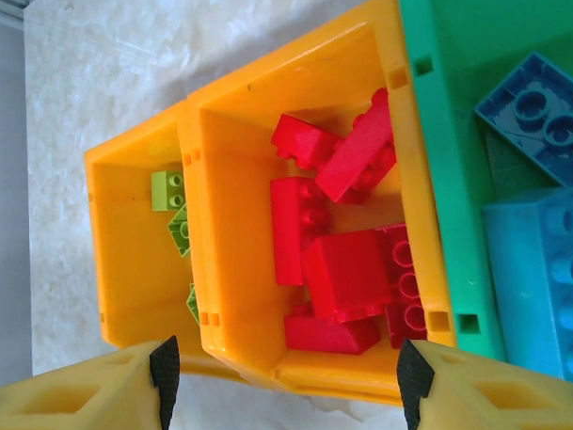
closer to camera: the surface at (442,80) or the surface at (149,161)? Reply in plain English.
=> The surface at (442,80), by the look of it.
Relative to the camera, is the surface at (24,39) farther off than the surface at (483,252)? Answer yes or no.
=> yes
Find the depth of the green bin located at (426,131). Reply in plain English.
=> Depth: 129 millimeters.
